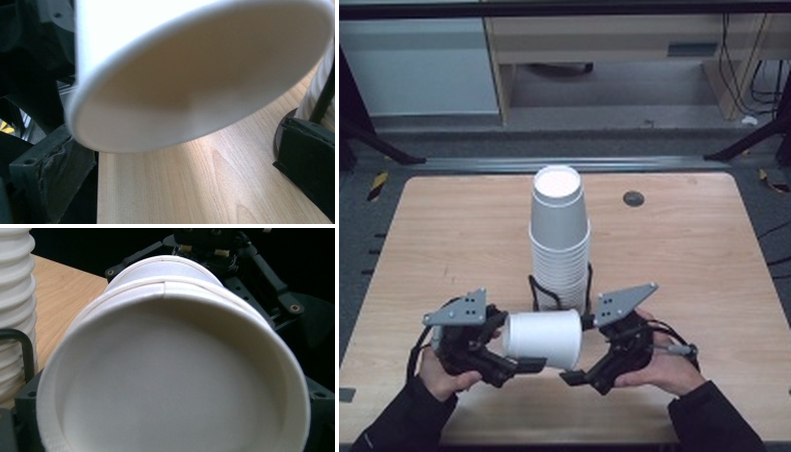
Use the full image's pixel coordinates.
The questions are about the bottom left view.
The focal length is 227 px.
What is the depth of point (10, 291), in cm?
12.3
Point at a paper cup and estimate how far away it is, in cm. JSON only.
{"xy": [173, 385], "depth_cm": 6.8}
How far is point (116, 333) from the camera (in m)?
0.063
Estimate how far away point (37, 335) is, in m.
0.324
